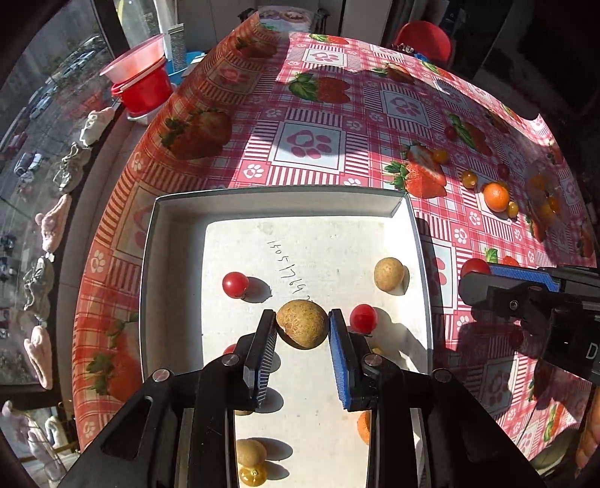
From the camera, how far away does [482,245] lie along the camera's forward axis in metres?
0.208

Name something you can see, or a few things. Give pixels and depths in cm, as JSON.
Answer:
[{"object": "white tray", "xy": [278, 201], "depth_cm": 18.2}, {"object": "bench", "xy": [315, 143], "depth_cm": 22.9}, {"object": "tan fruit", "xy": [302, 329], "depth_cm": 10.4}, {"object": "red tub", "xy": [144, 88], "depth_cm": 73.1}]

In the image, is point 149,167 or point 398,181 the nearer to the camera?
point 149,167

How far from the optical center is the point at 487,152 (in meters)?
0.259

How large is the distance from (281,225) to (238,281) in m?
0.061

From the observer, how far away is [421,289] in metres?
0.156

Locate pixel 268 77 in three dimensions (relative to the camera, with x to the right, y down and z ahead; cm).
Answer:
(-5.0, -26.4, 26.6)

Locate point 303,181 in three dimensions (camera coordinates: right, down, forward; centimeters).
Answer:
(0.1, -7.0, 21.2)

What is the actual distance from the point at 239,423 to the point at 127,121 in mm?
1493

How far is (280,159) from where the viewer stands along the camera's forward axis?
219 millimetres

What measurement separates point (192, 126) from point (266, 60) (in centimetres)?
20.5

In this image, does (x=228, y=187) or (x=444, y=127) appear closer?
(x=228, y=187)

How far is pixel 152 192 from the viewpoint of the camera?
0.181 m

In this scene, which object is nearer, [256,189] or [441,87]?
[256,189]

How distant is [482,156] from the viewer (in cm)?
25.3

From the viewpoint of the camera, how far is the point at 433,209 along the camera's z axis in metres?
0.215

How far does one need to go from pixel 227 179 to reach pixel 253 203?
0.055 meters

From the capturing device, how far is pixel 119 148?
2.914 ft
